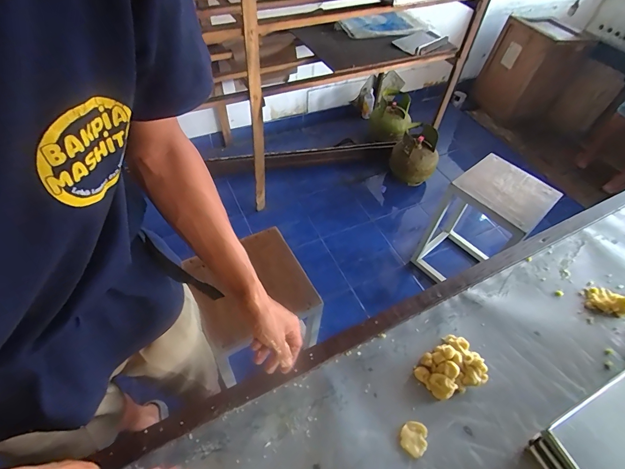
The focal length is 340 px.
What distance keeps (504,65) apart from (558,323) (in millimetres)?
2072

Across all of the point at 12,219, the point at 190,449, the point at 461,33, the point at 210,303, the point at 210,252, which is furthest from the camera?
the point at 461,33

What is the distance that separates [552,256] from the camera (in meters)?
0.778

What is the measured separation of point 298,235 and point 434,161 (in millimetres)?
811

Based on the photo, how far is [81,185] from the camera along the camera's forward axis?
0.824 ft

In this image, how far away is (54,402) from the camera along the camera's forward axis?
39.8 cm

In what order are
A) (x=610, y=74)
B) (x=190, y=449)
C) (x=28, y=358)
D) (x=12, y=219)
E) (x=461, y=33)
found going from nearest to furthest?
1. (x=12, y=219)
2. (x=28, y=358)
3. (x=190, y=449)
4. (x=461, y=33)
5. (x=610, y=74)

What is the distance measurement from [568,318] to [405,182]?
125.7 cm

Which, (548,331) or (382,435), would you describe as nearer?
(382,435)

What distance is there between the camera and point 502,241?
5.266ft

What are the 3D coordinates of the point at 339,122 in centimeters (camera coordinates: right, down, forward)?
(17.3, -70.4, 211.4)

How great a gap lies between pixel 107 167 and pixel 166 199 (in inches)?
5.77

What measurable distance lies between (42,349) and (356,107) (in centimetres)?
211.8

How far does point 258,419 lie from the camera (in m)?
0.561

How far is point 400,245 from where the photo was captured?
1891 millimetres

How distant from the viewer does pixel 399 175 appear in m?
1.882

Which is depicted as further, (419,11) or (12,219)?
(419,11)

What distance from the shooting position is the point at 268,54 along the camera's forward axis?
165.1 centimetres

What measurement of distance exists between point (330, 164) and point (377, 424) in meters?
1.516

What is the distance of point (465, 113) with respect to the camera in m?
2.358

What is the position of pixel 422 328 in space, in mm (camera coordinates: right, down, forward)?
(213, 180, 662)

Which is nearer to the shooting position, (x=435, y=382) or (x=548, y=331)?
(x=435, y=382)

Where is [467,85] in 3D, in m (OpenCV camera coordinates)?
(1.105, -1.061, 2.383)
